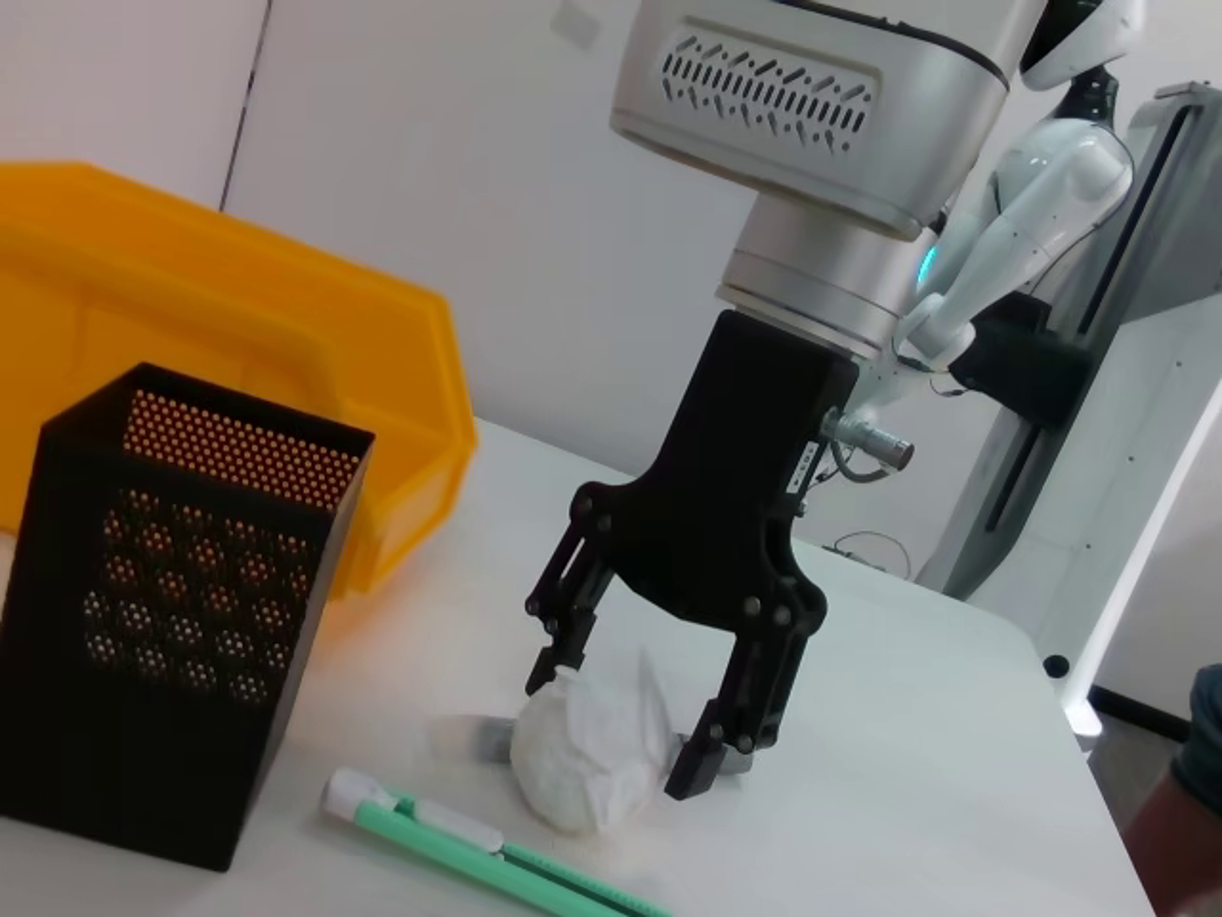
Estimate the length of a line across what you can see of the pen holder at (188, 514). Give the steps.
Physical span: about 12.8 cm
Edges: (88, 836), (222, 388)
Apparent span = sqrt((222 - 88)^2 + (836 - 388)^2) = 468 px
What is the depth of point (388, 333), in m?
0.518
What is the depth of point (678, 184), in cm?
76.0
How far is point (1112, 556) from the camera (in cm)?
191.1
